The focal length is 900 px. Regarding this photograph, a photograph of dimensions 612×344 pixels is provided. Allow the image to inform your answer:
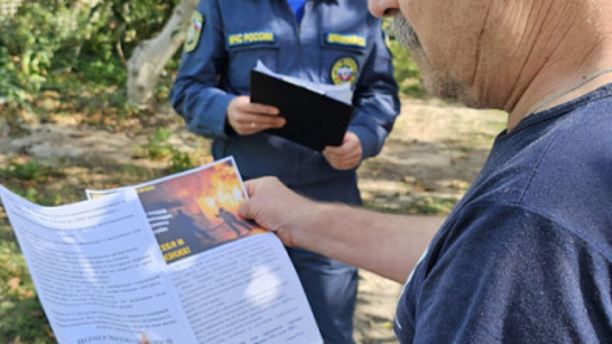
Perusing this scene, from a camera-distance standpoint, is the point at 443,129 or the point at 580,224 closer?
the point at 580,224

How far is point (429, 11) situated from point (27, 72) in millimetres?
9483

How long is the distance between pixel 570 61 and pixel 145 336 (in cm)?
103

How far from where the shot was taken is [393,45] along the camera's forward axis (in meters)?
13.6

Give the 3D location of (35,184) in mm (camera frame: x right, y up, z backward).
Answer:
(-2103, -97, -7009)

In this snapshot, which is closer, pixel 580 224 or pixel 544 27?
pixel 580 224

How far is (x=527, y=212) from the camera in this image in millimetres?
842

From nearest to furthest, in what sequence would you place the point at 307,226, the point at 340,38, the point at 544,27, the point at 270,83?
the point at 544,27 → the point at 307,226 → the point at 270,83 → the point at 340,38

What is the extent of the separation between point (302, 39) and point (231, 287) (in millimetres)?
1622

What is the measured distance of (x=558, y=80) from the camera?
3.40 feet

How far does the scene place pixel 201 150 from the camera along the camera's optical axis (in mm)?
8281

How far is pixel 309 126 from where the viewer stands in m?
2.98

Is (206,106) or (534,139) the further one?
(206,106)

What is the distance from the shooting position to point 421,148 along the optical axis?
8.76 meters

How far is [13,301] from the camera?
16.1ft

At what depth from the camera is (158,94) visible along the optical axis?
1013cm

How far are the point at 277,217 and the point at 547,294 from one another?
1357 mm

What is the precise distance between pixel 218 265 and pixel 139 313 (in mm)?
284

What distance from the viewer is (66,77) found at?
10856mm

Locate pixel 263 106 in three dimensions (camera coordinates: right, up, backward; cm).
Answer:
(-14, 22, -299)

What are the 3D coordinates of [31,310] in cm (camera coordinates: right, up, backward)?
(-145, -73, -478)

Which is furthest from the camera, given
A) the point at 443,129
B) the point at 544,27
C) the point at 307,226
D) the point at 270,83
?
the point at 443,129

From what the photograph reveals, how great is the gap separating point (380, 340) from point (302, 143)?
199 centimetres
